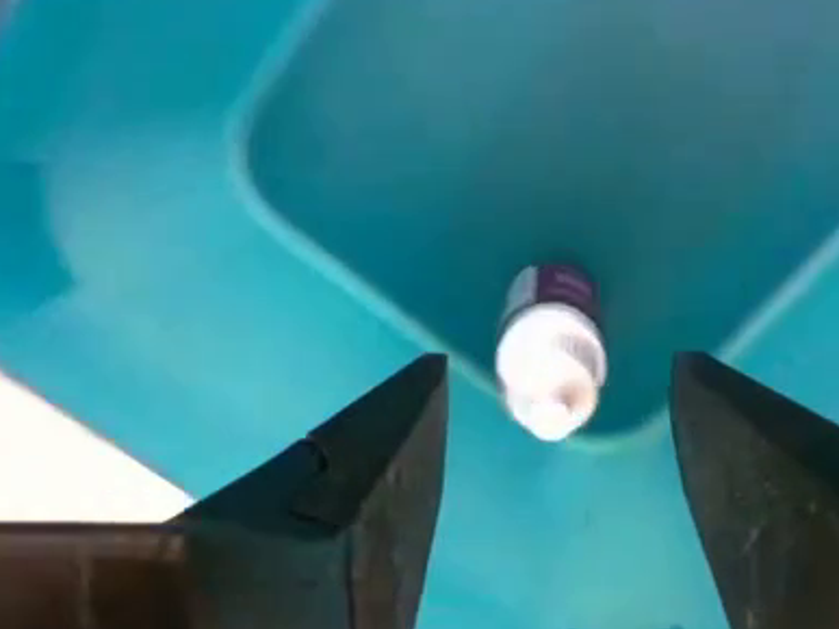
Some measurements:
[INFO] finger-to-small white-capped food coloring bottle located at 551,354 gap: 6mm
